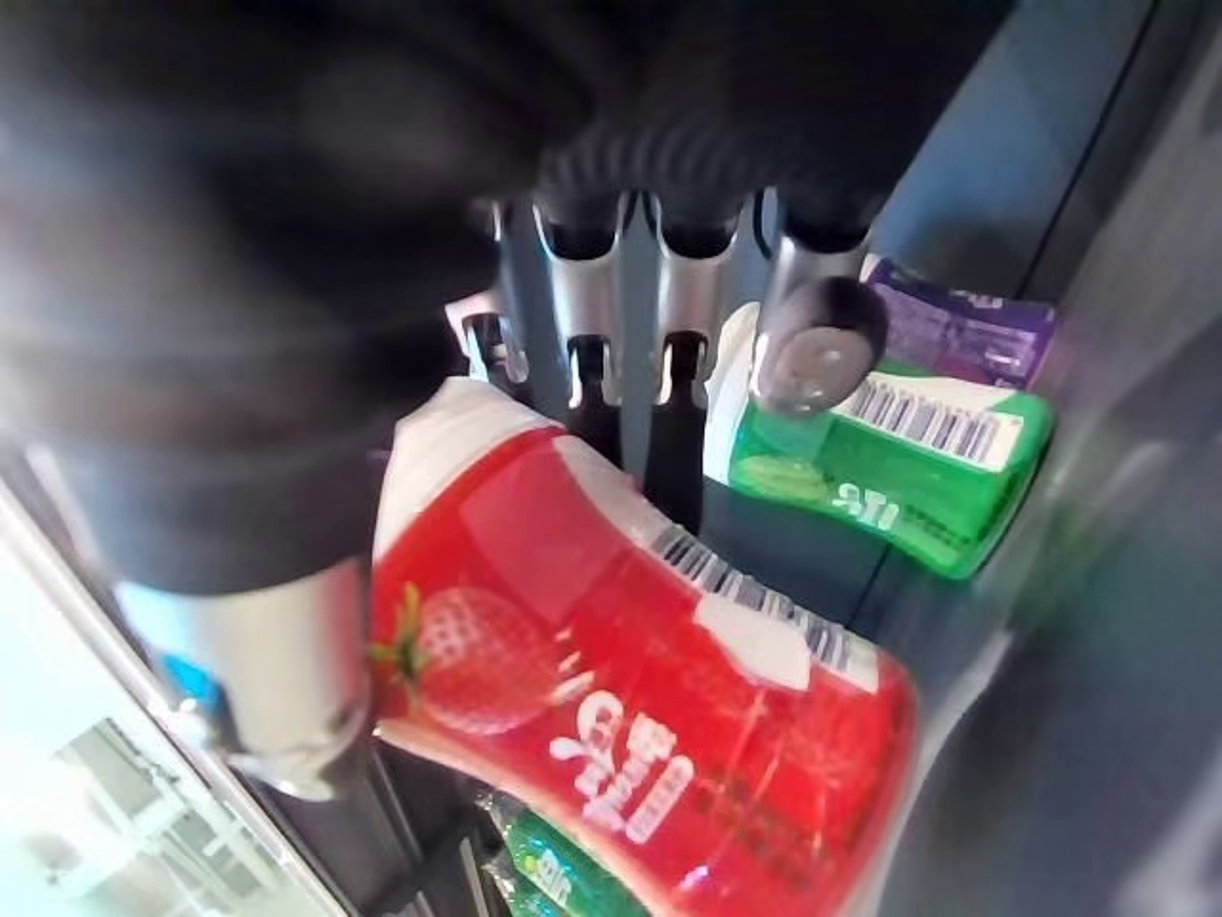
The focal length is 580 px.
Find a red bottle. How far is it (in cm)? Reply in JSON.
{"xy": [569, 654], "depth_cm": 8.7}
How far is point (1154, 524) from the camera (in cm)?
7.8
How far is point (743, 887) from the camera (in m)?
0.083
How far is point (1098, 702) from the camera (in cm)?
7.2
